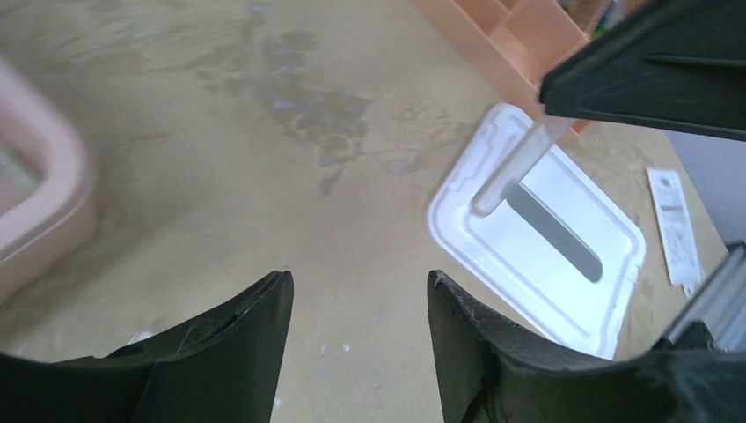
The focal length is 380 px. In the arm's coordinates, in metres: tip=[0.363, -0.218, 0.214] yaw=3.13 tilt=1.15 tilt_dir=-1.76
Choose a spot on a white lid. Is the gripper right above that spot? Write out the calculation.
White lid: at (537, 238)
Where the gripper would land: (281, 303)
Offset right in the image: about 0.285 m
Offset up in the image: about 0.080 m
Image right, in the arm's axes = (cos(yaw), sin(yaw)) = (cos(3.13), sin(3.13)) = (-1.000, 0.012)
Image up, in the arm's axes = (-sin(yaw), cos(yaw)) = (-0.012, -1.000)
Move = offset right * image right + offset up * image up = 0.285 * (-1.000, 0.012) + 0.080 * (-0.012, -1.000) = (-0.286, -0.077) m
Target = tip + move = (0.363, -0.218) + (-0.286, -0.077) = (0.077, -0.295) m
Distance to move = sqrt((-0.286)^2 + (-0.077)^2) = 0.296 m
Lined up (within 0.02 m)? 0.296 >= 0.02, so no
